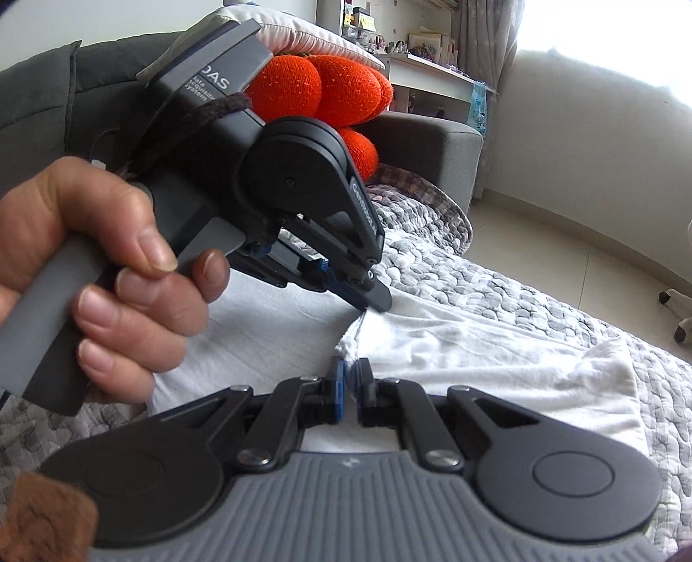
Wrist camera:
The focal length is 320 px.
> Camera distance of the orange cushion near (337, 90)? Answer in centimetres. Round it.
~40 cm
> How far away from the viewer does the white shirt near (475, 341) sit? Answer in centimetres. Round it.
~20 cm
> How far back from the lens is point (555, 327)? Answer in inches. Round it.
~9 in
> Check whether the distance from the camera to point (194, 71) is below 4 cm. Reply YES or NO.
NO
